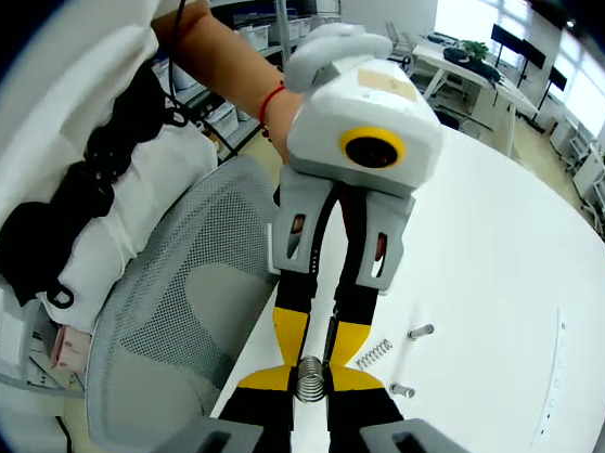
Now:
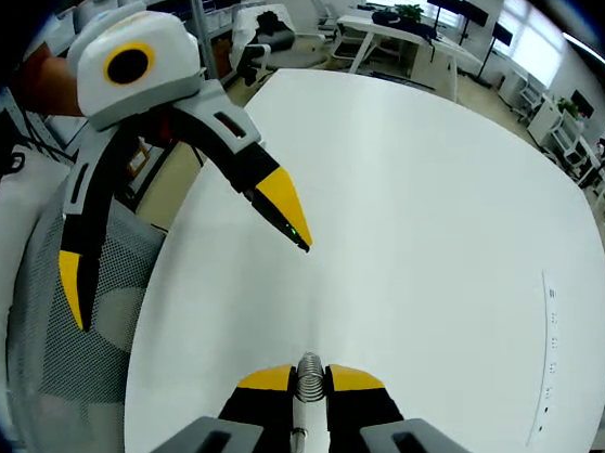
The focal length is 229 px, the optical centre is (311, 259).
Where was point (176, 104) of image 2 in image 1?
moved
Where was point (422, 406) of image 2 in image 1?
[472, 379]
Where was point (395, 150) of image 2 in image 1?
[471, 200]
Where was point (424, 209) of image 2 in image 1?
[486, 247]
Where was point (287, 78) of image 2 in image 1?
hidden
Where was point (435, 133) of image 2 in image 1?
[498, 189]
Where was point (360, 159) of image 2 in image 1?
[449, 203]
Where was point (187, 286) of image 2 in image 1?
[327, 270]
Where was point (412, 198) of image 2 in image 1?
[480, 238]
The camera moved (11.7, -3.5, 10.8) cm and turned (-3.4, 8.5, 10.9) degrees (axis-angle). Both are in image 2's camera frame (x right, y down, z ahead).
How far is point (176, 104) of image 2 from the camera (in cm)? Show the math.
Same point in image 1: it moved, so can't triangulate
Depth ≈ 9.7 cm
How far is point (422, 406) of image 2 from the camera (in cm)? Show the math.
Same point in image 1: (472, 379)
Lens distortion: too large to triangulate
Depth ≈ 18.4 cm
